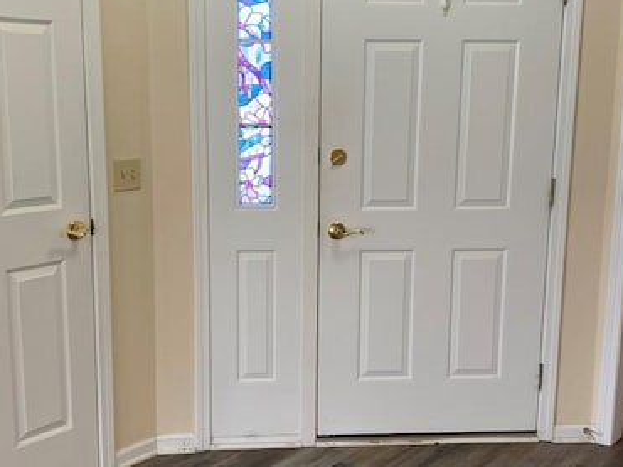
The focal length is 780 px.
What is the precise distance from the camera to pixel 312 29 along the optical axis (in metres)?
2.85

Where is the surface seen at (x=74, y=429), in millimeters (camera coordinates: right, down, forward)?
(-846, 698, 2758)

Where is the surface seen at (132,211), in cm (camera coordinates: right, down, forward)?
(-65, -8, 283)

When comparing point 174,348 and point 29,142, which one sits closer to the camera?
point 29,142

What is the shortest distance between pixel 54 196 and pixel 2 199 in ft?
0.63

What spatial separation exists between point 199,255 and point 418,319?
900mm

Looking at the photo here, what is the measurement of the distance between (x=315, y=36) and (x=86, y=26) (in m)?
0.80

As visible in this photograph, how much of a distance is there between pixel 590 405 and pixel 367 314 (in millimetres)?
1013

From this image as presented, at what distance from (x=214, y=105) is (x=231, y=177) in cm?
27

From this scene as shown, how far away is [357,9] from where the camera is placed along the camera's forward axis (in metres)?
2.86

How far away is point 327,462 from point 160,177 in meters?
1.26

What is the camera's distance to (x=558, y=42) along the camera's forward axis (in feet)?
9.68

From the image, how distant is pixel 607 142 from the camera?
3038mm

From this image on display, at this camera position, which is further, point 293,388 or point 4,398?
point 293,388

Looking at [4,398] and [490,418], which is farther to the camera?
[490,418]

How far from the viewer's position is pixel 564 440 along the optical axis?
322cm

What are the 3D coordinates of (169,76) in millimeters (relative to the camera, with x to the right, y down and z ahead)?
(-514, -565, 2823)

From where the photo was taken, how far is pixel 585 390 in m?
3.21

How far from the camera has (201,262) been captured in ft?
9.65

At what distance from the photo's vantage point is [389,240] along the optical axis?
3.03m

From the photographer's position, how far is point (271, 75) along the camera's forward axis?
113 inches
